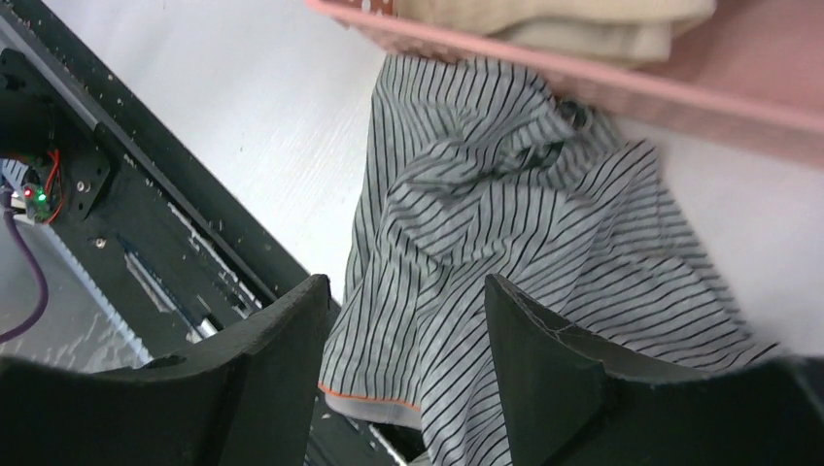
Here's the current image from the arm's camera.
Q: How far ahead of your fingertips is the pink basket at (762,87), counting only the way the gripper faces?
Options: 7 cm | 10 cm
A: 10 cm
Q: How far left or right of the fingertips is the pink basket?
Options: 18 cm to the right | 18 cm to the left
A: 18 cm to the right
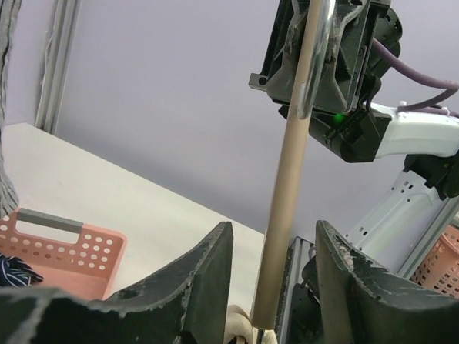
Q: How far ahead of your fingertips is the navy striped underwear at (0,268), counting only the way the gripper faces?
Options: 8 cm | 21 cm | 5 cm | 13 cm
A: 8 cm
Q: How far left or right of the fingertips is the navy striped underwear at (0,268)?
Options: 30 cm to the right | 30 cm to the left
A: 30 cm to the left
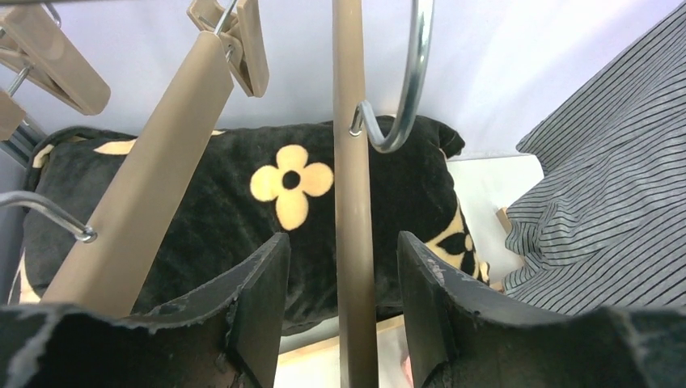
Q: How far ahead of your fingertips is the wooden clip at (36,46), counting only the way the gripper faces?
Options: 4 cm | 7 cm
A: 7 cm
Q: How far left or right of the fingertips is the wooden clip at (36,46)?
Options: 14 cm to the left | 14 cm to the right
A: 14 cm to the left
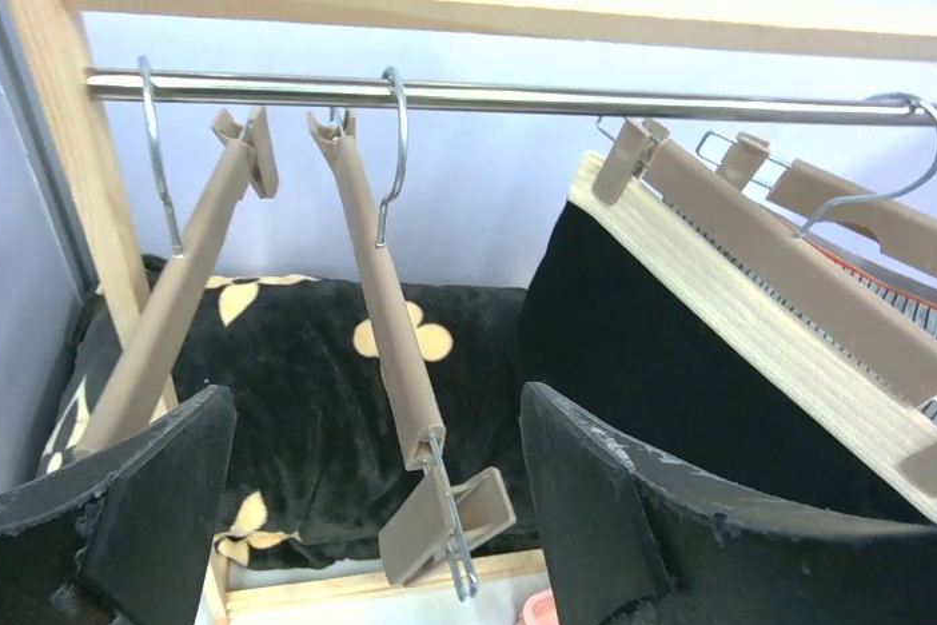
Q: How far ahead of your fingertips is the wooden clip at (888,221), counting only the way the gripper faces?
Options: 18 cm | 34 cm
A: 18 cm
Q: How far left or right of the fingertips is the wooden clip at (888,221)?
Options: 30 cm to the right | 30 cm to the left
A: 30 cm to the right
